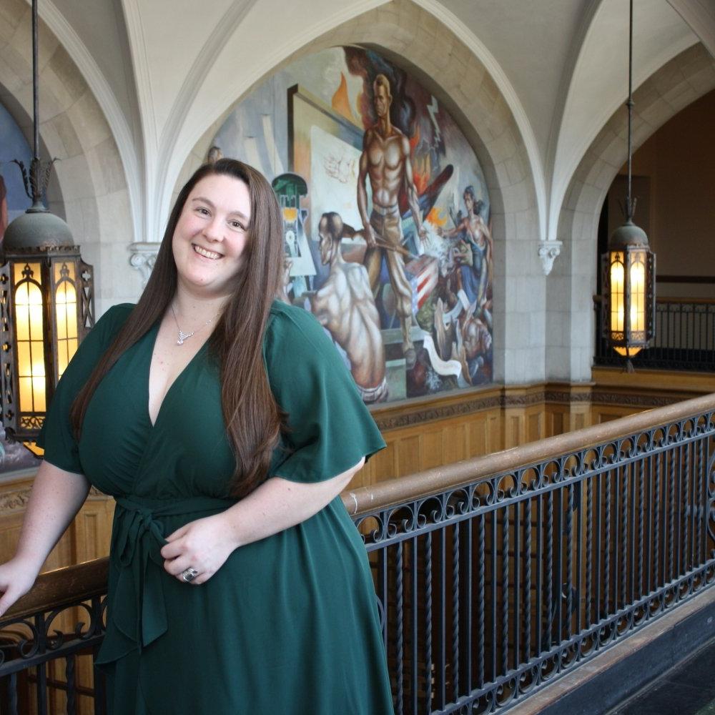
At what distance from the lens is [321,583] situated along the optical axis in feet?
6.57

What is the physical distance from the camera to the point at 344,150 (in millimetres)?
9430

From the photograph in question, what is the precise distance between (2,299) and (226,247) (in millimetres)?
3256

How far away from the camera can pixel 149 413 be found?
77.4 inches

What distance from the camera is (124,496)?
6.65ft

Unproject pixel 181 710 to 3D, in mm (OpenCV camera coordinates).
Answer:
(-332, 667, 1969)

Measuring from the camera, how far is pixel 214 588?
6.40ft

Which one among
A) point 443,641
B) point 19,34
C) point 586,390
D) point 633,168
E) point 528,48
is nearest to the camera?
point 443,641

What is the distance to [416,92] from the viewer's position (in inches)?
409

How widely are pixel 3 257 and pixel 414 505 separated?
2617mm

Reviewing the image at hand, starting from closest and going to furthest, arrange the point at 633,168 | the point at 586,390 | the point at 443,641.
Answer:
the point at 443,641 → the point at 586,390 → the point at 633,168

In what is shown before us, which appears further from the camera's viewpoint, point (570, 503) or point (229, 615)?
point (570, 503)

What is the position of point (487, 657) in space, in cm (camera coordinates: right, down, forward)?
(97, 223, 776)

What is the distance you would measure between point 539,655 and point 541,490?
61 cm

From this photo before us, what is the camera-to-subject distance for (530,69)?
34.4ft

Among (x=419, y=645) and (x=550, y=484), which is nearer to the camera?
(x=550, y=484)

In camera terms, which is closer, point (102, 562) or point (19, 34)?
point (102, 562)

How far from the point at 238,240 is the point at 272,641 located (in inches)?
30.0

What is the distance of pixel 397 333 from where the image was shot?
33.6 feet

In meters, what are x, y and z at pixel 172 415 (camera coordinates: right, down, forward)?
(-0.34, 0.11, 1.92)

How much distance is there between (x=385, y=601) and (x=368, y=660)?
1.00 metres

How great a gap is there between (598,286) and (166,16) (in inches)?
424

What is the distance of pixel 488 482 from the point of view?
354 cm
